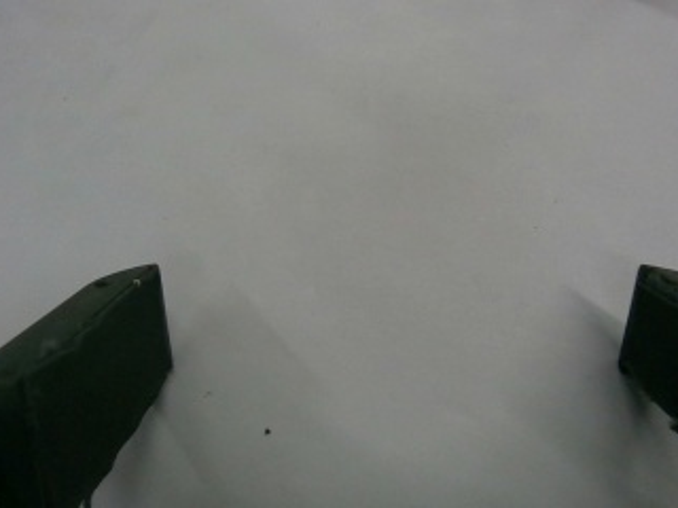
**nearer the camera? the surface at (x=640, y=481) or the surface at (x=153, y=140)
(a) the surface at (x=640, y=481)
(b) the surface at (x=153, y=140)**
a

**How far into the scene is the surface at (x=183, y=37), counting from the camera?
(a) 7.4 cm
(b) 2.0 cm
(c) 14.1 cm
(d) 3.9 cm**
c

**the surface at (x=403, y=443) vs the surface at (x=246, y=191), which is further away
(a) the surface at (x=403, y=443)
(b) the surface at (x=246, y=191)**
b

**What's the distance from my viewpoint to the surface at (x=490, y=193)?
(a) 11.3 cm
(b) 6.4 cm**
a

**Find the depth of the surface at (x=308, y=460).
(a) 8.8 cm
(b) 5.9 cm
(c) 13.0 cm**
a

**Can you measure the surface at (x=490, y=193) to the surface at (x=308, y=460)?
(a) 7.4 cm
(b) 4.0 cm
(c) 13.5 cm
(d) 24.8 cm**
a

